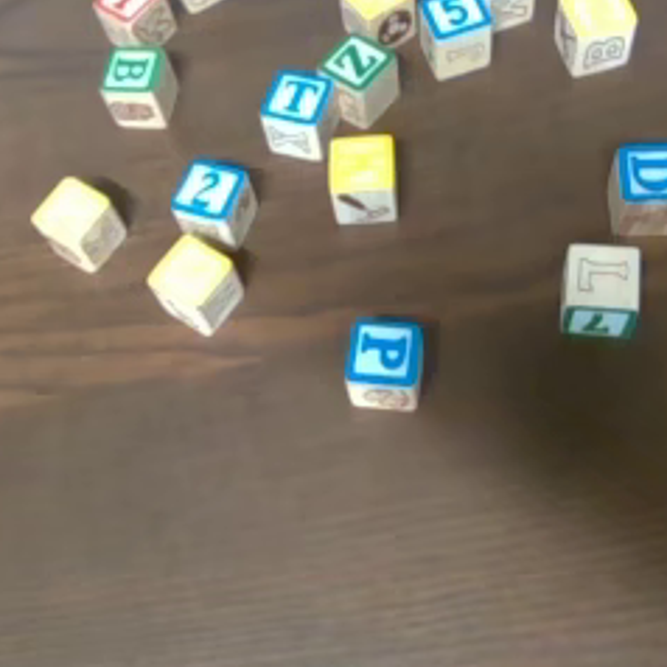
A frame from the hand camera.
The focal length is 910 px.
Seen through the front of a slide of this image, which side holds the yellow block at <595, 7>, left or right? right
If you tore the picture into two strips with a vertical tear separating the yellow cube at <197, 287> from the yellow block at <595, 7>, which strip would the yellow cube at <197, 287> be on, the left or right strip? left
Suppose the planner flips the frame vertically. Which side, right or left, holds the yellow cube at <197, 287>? left
